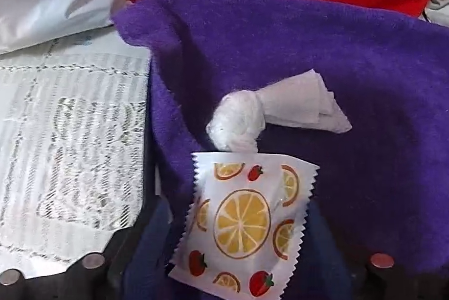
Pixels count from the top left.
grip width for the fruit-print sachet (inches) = 1.9
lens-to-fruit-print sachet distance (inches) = 4.5
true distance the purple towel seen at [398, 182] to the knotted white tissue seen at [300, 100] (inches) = 3.4
